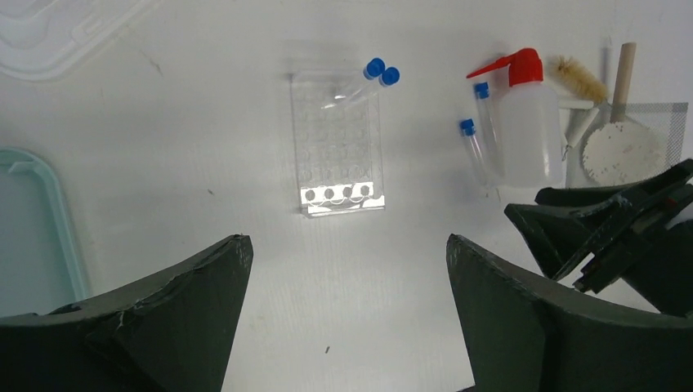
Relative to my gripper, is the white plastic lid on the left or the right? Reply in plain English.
Compared with the jaws, the white plastic lid is off to the left.
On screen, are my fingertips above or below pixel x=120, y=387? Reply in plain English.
The fingertips appear above pixel x=120, y=387 in the image.
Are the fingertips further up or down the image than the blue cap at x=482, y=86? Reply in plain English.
In the image, the fingertips appear further down.
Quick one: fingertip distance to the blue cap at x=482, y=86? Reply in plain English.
Distance from the claw tips to the blue cap at x=482, y=86 is estimated at 0.321 m.
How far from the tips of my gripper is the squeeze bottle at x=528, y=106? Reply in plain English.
The squeeze bottle at x=528, y=106 lies roughly 0.315 m from the fingertips.
